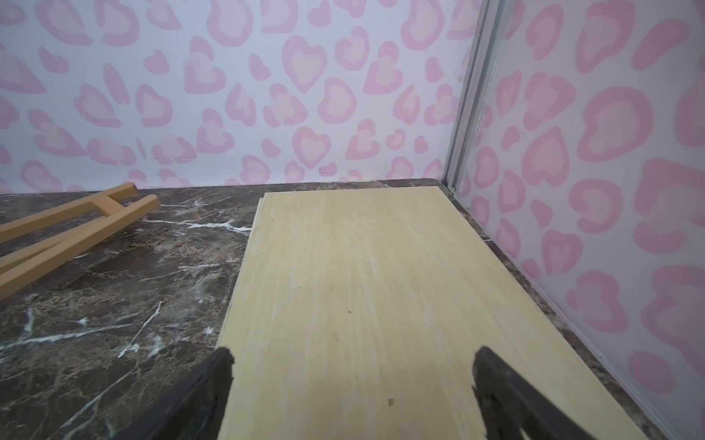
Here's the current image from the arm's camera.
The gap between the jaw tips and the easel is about 14.5 inches.
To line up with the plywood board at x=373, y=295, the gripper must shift right.
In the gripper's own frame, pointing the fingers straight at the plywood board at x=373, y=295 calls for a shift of 0.9 inches to the right and 3.5 inches down.
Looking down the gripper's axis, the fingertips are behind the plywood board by 5.2 inches.
